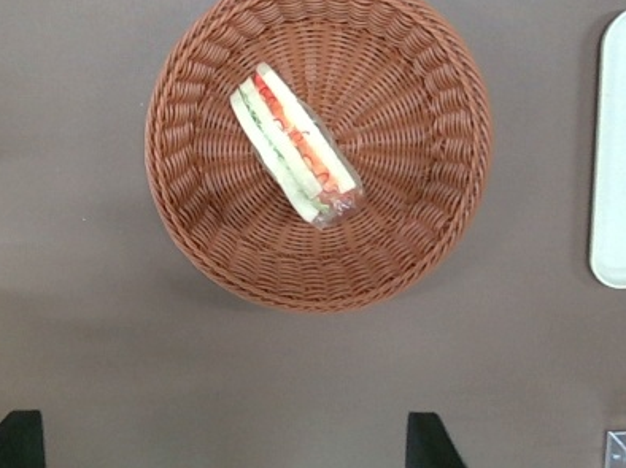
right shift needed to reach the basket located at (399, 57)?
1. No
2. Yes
2
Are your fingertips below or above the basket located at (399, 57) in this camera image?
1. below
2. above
1
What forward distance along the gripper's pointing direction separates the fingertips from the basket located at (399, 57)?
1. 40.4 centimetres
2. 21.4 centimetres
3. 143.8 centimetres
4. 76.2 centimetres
1
